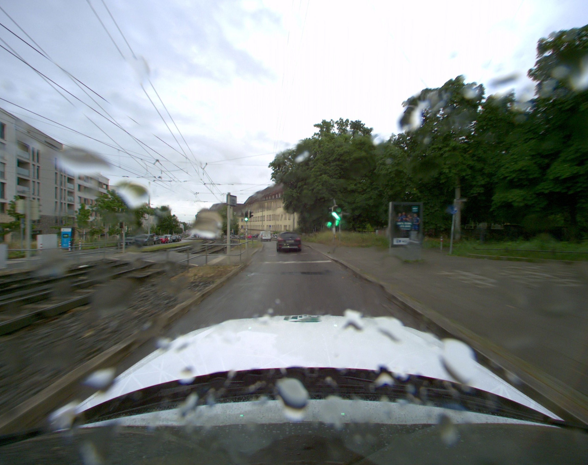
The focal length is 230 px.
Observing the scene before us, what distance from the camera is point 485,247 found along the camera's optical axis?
11713 millimetres

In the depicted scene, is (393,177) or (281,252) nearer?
(281,252)

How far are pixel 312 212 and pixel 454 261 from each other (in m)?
22.8

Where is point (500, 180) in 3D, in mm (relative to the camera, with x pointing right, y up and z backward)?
(16356, 4056, -17449)

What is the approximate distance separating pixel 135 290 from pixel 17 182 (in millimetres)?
51079

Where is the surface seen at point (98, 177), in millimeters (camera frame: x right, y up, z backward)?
(-56142, 15527, -66509)

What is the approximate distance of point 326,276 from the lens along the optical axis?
7601 millimetres

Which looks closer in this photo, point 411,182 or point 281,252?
point 281,252

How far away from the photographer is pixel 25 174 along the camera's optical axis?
39.3 m

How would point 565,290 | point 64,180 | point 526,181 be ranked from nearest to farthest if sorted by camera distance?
1. point 565,290
2. point 526,181
3. point 64,180

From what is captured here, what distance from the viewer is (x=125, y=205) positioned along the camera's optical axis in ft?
108

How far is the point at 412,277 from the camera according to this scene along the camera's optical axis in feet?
21.0

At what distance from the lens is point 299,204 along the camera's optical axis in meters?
34.6

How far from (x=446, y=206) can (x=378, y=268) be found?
2455 cm

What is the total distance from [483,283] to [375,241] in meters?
13.6

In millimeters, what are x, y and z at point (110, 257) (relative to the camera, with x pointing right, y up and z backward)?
(-11948, -1617, -15105)

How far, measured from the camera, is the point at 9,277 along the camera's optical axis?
8612 mm

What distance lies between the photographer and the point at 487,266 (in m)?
8.05

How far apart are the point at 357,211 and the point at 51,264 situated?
89.1 ft

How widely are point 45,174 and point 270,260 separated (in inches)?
2224

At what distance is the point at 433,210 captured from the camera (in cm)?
2108

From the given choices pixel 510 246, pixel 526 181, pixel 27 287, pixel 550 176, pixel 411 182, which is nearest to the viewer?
pixel 27 287
